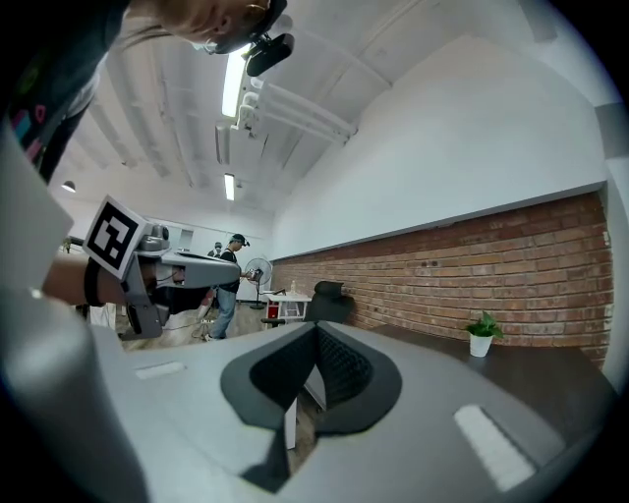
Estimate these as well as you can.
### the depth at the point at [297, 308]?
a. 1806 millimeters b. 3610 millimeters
a

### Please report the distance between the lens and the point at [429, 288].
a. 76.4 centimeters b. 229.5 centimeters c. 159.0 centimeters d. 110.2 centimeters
a

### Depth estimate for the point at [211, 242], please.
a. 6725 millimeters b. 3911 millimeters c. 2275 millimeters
b

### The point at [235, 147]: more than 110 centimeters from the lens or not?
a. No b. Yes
b

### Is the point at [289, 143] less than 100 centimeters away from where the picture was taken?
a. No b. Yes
a

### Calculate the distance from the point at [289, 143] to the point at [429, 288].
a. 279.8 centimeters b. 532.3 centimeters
a

